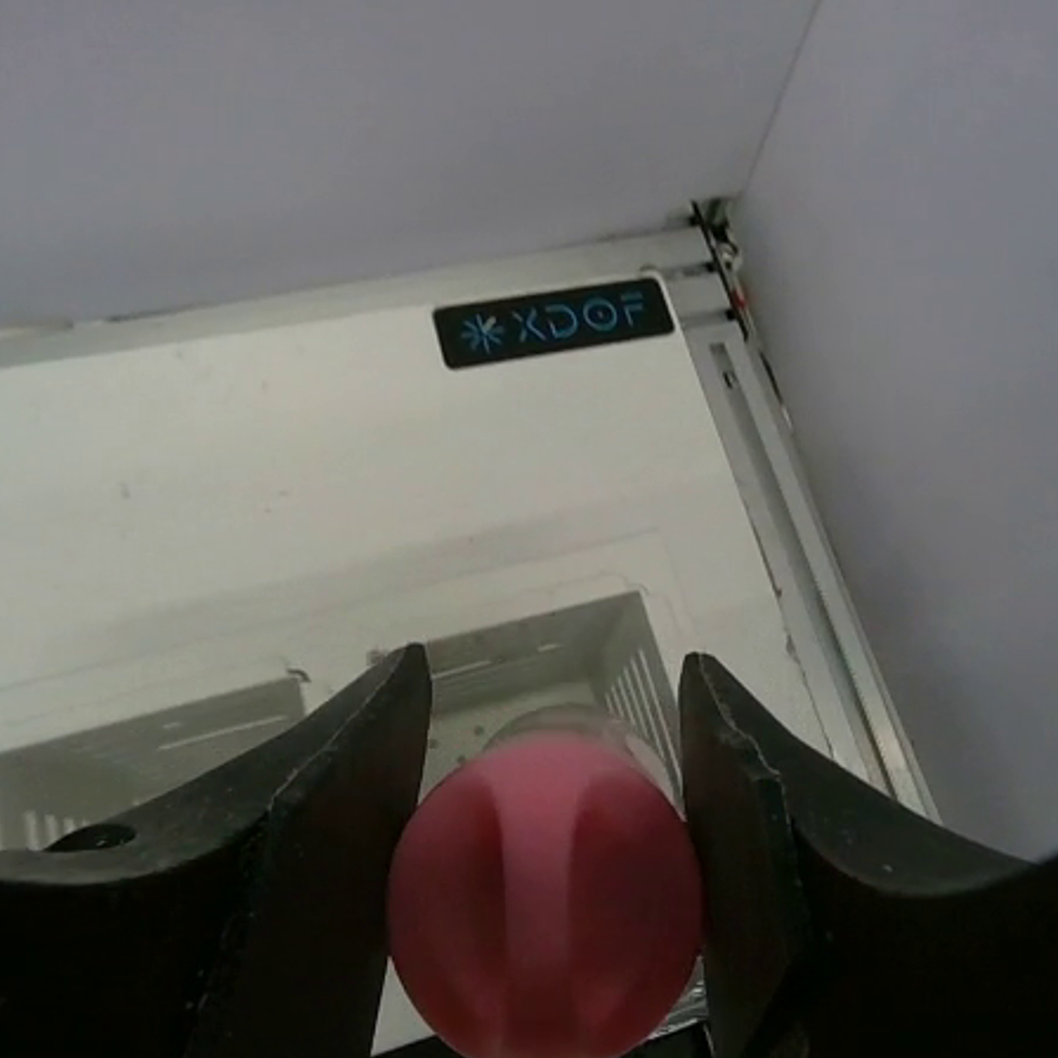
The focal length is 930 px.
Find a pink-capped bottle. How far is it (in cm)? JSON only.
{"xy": [546, 924], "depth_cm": 10.6}
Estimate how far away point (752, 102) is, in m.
0.423
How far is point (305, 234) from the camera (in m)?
0.419
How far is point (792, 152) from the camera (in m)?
0.424
